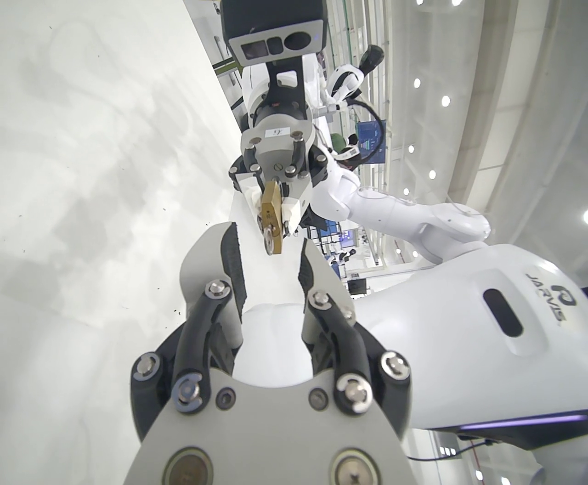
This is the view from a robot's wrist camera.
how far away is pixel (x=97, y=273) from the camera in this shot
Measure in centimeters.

18.2 cm.

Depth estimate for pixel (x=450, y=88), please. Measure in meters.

Roughly 3.569 m from the viewpoint.

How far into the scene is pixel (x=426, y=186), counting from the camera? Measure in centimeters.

500.9 cm from the camera.

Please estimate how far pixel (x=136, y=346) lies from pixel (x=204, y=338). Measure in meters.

approx 0.184 m

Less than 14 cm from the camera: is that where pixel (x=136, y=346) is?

Nope

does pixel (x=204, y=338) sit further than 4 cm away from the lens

Yep

